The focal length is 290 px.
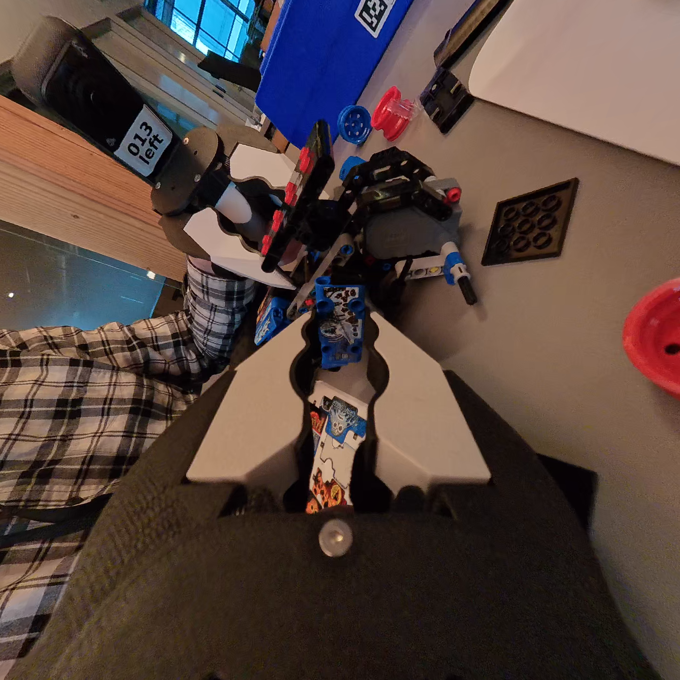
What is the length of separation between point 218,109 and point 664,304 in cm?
549.4

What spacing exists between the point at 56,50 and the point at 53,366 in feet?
1.075

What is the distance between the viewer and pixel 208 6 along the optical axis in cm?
429.2

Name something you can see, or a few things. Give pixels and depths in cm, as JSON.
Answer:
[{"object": "blue printed panel", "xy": [340, 327], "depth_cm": 13.9}]

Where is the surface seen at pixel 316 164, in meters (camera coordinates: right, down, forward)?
(-0.009, -0.066, 0.107)

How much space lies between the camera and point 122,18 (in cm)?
373.3

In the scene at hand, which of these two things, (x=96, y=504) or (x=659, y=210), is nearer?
(x=659, y=210)

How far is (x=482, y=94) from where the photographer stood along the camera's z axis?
0.550 feet

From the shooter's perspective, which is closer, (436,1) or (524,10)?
(524,10)

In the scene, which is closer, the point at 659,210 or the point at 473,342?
the point at 659,210

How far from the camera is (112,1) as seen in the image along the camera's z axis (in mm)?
3668

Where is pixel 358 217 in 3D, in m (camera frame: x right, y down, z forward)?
(0.008, -0.054, 0.125)

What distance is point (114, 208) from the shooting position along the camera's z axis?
0.610 metres

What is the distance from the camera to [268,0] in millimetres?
1719

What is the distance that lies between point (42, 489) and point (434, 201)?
396mm

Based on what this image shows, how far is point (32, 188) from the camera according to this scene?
564mm

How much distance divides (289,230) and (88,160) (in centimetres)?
77.4

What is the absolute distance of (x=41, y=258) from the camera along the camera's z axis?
218.3cm
